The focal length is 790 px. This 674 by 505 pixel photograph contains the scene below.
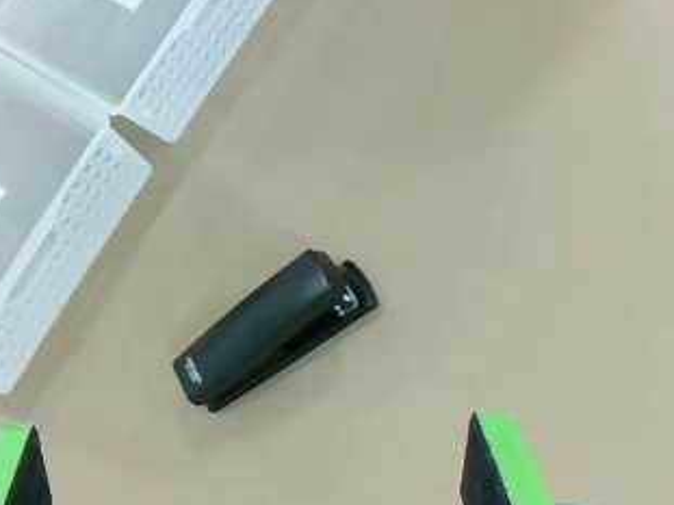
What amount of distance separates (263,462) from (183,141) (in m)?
0.22

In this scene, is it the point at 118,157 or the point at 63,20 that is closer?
the point at 118,157

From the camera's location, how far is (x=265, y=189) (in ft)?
1.63

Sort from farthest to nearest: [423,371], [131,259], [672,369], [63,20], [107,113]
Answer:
[63,20] > [131,259] > [107,113] > [423,371] > [672,369]

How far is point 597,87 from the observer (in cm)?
44.2

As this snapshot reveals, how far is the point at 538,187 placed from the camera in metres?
0.44

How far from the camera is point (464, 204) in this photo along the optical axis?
0.45 m

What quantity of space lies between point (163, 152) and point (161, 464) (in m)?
0.21

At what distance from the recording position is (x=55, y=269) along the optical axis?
1.608ft

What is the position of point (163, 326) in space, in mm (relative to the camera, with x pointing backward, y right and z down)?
(-492, -110, 47)

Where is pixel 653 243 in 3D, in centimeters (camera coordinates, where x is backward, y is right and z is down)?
(-40.7, 17.3, -0.3)

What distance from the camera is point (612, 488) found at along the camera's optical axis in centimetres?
38.0

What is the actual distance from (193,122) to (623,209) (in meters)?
0.29

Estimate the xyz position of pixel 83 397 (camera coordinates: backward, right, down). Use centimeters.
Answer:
(-49.7, -16.6, 9.8)

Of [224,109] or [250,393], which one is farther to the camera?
[224,109]

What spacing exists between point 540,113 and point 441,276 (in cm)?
11.2

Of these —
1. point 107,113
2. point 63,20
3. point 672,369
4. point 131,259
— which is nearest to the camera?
point 672,369

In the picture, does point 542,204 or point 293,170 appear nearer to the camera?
point 542,204

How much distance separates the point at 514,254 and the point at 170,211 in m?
0.23

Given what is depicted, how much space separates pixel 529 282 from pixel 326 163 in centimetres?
14.7

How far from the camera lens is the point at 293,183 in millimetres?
491

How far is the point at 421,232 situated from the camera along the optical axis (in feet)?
1.49

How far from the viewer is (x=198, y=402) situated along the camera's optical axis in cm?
43.7
